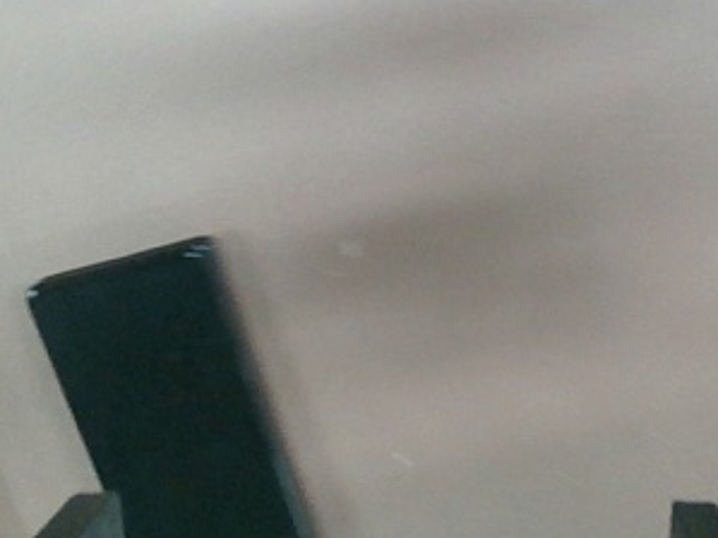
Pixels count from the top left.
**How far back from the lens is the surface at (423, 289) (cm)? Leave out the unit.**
35.5

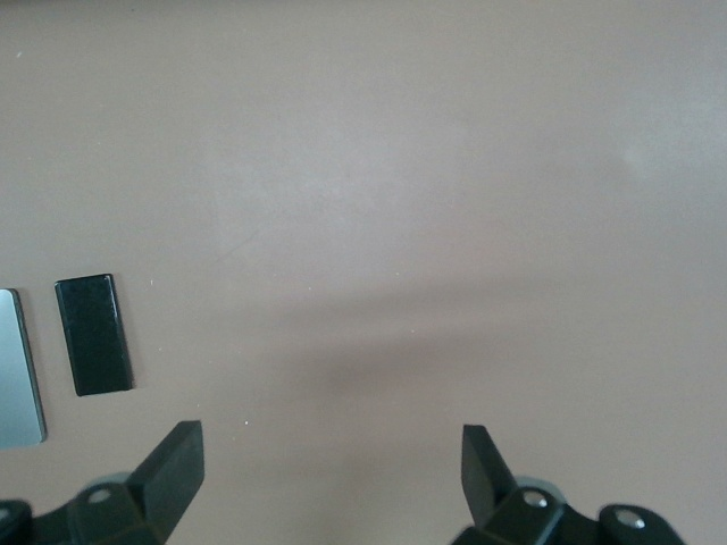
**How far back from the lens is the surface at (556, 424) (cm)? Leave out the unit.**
61.0

